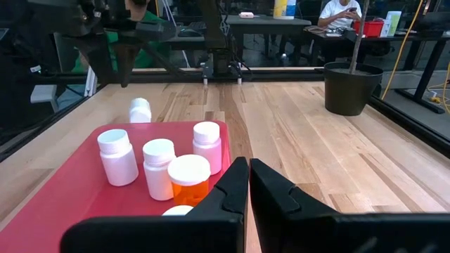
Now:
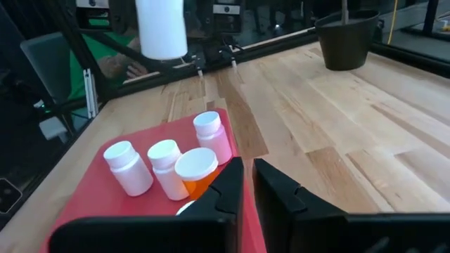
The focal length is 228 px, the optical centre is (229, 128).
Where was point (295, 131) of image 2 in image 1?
[286, 160]
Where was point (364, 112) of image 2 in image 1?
[352, 159]
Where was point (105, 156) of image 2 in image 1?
[98, 139]
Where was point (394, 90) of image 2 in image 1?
[382, 145]
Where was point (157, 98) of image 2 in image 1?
[158, 94]
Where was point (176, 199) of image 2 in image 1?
[158, 199]
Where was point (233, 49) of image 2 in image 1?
[241, 67]
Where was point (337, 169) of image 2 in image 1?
hidden
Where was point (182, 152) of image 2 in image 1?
[176, 154]
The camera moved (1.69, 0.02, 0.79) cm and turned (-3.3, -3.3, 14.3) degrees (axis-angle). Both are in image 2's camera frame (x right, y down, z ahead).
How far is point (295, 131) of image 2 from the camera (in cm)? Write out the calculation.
In image 1: (286, 160)
Lens distortion: small
Corrected for the turn = (286, 160) rotated by (3.3, 3.3, -14.3) degrees = (304, 130)
Shift in x = 304 - 295 = 9 px, too small to triangulate
Estimated depth ~ 35.8 cm
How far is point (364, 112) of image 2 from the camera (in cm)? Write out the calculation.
In image 1: (352, 159)
Lens distortion: small
Corrected for the turn = (352, 159) rotated by (3.3, 3.3, -14.3) degrees = (371, 113)
Shift in x = 371 - 364 = 7 px, too small to triangulate
Estimated depth ~ 35.4 cm
